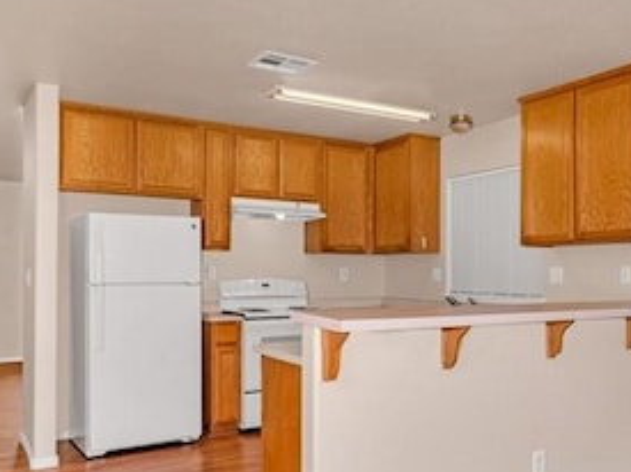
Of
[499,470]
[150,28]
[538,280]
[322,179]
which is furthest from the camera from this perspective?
[322,179]

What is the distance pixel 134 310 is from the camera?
16.8 ft

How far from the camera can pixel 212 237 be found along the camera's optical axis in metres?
5.82

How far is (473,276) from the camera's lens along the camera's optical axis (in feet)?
18.4

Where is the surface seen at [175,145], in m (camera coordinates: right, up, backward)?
(-1.00, 0.68, -5.75)

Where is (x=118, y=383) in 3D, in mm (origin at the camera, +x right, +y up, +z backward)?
(-1262, -1006, -5024)

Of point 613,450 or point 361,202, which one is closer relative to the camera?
point 613,450

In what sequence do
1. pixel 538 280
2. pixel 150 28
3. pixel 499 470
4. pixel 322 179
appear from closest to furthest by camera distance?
pixel 499 470
pixel 150 28
pixel 538 280
pixel 322 179

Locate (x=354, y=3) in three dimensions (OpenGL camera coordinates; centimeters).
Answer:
(20, 104, -323)

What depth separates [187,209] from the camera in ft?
19.5

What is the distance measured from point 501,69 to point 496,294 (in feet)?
6.51

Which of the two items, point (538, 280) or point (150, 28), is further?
point (538, 280)

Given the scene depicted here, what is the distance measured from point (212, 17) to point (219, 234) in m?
2.53

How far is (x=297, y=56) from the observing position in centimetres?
406

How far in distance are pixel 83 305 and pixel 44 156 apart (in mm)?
1001

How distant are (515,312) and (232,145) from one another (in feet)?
11.7

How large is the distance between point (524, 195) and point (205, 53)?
214cm

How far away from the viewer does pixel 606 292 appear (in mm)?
4249

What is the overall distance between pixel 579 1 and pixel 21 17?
2.58m

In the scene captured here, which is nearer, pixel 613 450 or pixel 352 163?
pixel 613 450

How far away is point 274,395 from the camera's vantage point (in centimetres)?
317

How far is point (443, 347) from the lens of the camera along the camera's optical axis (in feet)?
9.09

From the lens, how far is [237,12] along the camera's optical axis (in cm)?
345
